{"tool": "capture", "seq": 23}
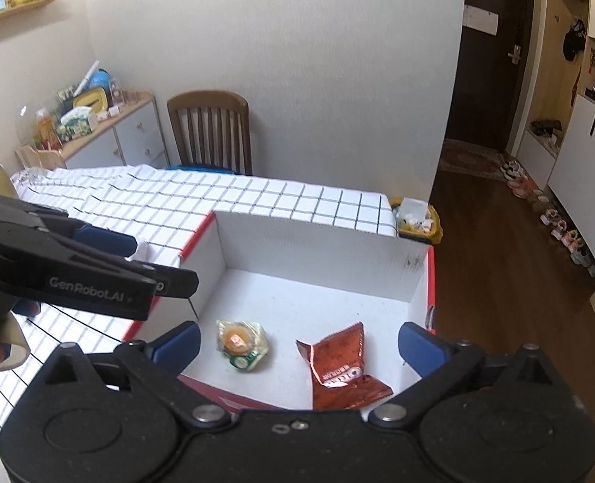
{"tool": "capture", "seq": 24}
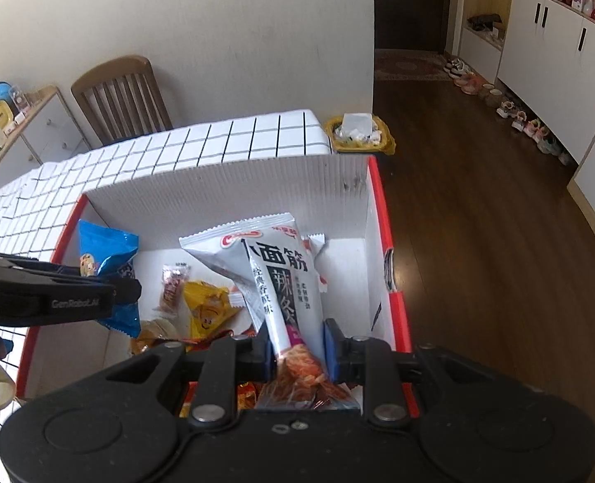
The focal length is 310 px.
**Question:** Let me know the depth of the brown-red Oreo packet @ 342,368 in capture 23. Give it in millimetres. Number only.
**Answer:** 298

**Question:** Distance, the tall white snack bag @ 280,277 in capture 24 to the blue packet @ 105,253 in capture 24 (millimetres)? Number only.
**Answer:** 151

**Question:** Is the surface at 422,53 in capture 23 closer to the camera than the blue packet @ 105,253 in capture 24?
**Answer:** No.

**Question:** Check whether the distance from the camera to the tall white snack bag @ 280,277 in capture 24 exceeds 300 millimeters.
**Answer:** No.

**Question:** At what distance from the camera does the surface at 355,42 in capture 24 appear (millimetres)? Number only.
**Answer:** 955

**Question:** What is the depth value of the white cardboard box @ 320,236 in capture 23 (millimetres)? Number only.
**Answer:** 378

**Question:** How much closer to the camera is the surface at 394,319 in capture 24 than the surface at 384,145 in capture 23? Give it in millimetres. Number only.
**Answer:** 1066

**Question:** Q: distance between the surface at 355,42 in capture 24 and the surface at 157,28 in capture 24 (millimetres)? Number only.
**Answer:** 731

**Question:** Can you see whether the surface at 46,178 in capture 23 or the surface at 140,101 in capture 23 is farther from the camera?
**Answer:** surface at 140,101 in capture 23

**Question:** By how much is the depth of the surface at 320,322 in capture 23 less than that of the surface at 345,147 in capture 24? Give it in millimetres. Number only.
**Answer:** 737

